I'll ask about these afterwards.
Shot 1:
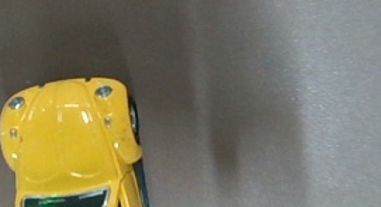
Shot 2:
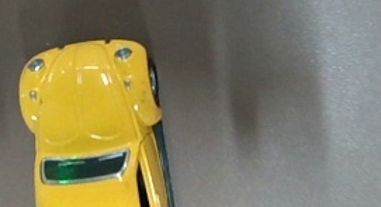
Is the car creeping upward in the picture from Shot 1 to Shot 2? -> Yes
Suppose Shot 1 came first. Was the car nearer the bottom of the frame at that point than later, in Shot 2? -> Yes
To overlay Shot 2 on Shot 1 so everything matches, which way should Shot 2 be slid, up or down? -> Down
